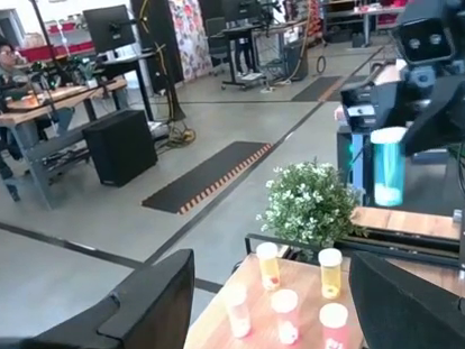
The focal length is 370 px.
- Where does the white cap seen at 335,312 lie vertically with respect to the gripper's line of approach, according to the wrist camera?
1: up by 17 centimeters
2: down by 17 centimeters
- 2
- If the gripper were to line up with the white cap seen at 335,312, would it shift left or right?
1: left
2: right
- 2
- how much further does the gripper need to advance to be level with the white cap seen at 335,312
1: 13 centimeters
2: 21 centimeters
- 2
